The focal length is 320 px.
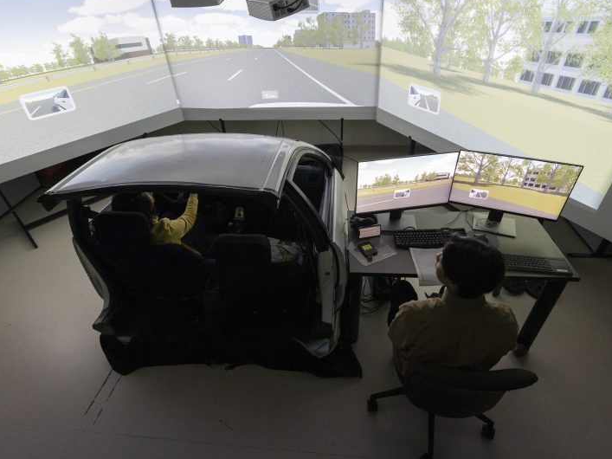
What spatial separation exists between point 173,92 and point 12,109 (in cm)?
163

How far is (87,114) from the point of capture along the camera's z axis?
338 cm

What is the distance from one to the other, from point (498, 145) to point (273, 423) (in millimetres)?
2673

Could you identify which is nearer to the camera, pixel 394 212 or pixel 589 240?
pixel 394 212

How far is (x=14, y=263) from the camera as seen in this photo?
3.02m

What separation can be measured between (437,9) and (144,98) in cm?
324

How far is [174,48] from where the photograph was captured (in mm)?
3736

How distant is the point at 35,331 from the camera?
94.0 inches

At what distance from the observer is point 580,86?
81.3 inches

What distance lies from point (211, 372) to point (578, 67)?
306cm

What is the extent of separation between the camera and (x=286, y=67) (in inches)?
147

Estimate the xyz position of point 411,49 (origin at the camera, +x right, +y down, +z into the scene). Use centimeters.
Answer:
(103, -175, 307)

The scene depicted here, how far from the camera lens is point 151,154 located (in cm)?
184

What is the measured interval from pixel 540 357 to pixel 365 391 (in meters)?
1.14

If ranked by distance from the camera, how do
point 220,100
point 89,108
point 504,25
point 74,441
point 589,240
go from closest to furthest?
point 74,441 → point 504,25 → point 589,240 → point 89,108 → point 220,100

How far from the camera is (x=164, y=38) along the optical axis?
3.68 meters

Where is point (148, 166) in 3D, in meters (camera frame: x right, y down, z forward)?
(-0.83, -0.34, 1.69)

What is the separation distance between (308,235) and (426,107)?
2.04 metres

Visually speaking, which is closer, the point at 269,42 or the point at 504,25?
the point at 504,25

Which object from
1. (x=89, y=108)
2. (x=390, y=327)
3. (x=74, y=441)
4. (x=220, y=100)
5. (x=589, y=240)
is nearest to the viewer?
(x=390, y=327)

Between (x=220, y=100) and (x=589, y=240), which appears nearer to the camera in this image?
(x=589, y=240)

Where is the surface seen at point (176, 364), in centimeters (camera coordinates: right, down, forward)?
(-83, 85, 210)

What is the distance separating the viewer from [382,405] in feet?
6.10
